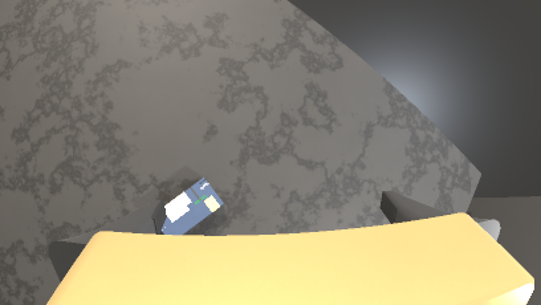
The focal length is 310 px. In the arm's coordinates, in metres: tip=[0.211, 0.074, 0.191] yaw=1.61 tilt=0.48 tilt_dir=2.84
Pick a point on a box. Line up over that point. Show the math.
Box: pixel (190, 208)
Spot straight below the gripper: (227, 190)
Gap right in the picture ≈ -0.047 m
Gap up in the picture ≈ -0.021 m
Picture right, in the arm's axes = (cos(yaw), sin(yaw)) = (cos(1.61), sin(1.61)) = (-0.039, 0.999)
Picture up, in the arm's axes = (-sin(yaw), cos(yaw)) = (-0.999, -0.039)
Move = gap right * picture right + gap up * picture up = -0.047 * (-0.039, 0.999) + (-0.021) * (-0.999, -0.039) = (0.023, -0.046) m
Goal = tip + move = (0.211, 0.074) + (0.023, -0.046) = (0.234, 0.028) m
Distance to move = sqrt(0.023^2 + (-0.046)^2) = 0.051 m
Lined up before the move (within 0.02 m)? 0.051 >= 0.02, so no
